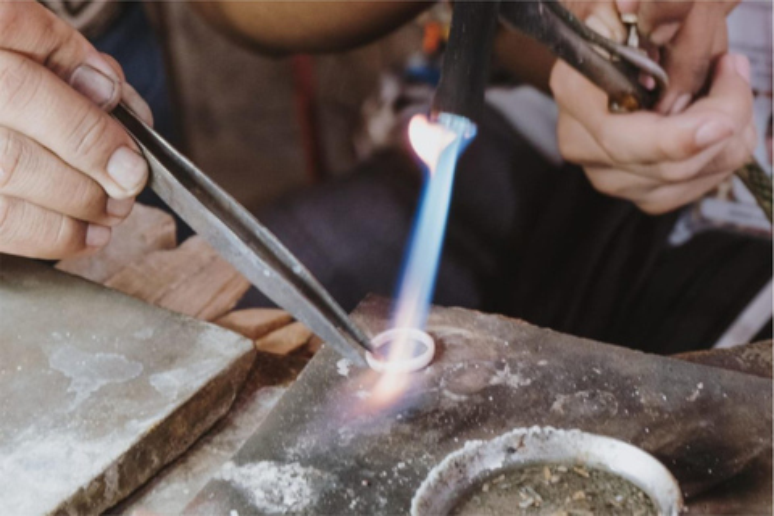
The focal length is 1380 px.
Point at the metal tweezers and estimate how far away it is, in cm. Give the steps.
Location: (242, 241)
Edges: (113, 115), (362, 357)
Span in the image = sqrt((362 - 113)**2 + (357 - 115)**2) = 347 px
True span ~ 10.5 cm
Distance = focal length * true span / span in the image = 1380 * 10.5 / 347 = 41.8 cm
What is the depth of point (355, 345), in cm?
43.0
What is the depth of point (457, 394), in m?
0.447
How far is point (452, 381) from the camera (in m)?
0.453
